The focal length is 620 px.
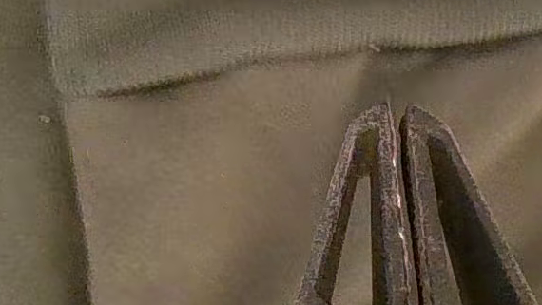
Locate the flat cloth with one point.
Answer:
(208, 224)

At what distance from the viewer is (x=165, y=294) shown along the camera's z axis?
164 millimetres

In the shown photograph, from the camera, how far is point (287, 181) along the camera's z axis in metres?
0.169

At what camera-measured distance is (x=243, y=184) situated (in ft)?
0.544

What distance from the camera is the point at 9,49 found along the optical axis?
0.527 feet

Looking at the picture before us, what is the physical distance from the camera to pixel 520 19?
0.169 m

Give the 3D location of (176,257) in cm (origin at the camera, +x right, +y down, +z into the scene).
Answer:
(-2.4, 2.7, 16.3)

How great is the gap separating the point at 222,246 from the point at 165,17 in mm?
60

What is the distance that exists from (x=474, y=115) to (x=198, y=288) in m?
0.091

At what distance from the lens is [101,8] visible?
0.474ft

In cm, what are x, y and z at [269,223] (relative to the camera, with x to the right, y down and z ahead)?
(0.0, 1.9, 16.8)

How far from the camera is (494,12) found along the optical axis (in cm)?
16.7

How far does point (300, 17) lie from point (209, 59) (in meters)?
0.025

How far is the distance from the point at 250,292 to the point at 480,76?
90 millimetres

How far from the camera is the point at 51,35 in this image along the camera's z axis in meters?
0.144
